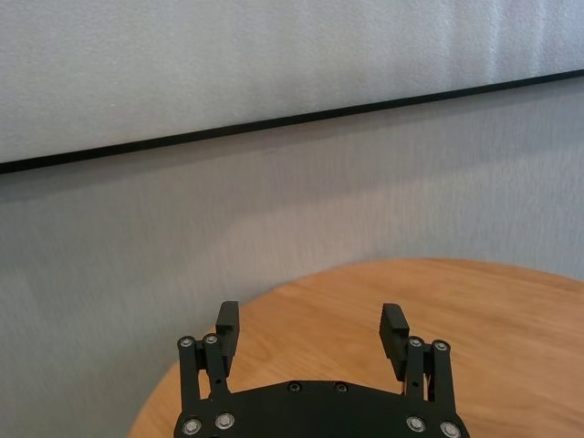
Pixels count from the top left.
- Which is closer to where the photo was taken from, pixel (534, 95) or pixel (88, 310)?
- pixel (88, 310)
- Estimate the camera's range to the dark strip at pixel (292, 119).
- Approximately 46.4 centimetres.
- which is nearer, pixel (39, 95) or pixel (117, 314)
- I'd say pixel (39, 95).
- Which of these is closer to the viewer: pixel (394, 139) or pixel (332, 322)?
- Pixel (332, 322) is closer to the camera.
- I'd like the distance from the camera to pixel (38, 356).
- 48.1 centimetres.
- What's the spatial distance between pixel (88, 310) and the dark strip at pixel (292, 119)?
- About 37.6 centimetres.
